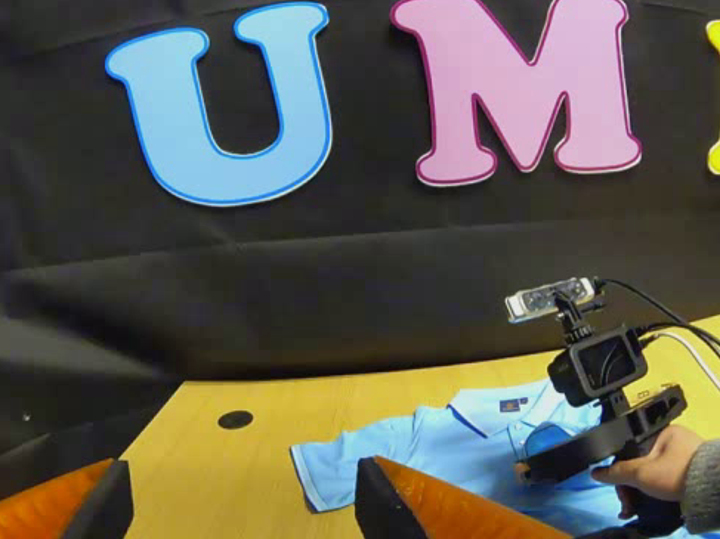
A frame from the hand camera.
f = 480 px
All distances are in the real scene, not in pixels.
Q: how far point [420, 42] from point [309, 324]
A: About 48.9 centimeters.
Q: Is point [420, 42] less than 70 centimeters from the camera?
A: Yes
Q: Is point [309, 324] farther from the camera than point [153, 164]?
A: Yes
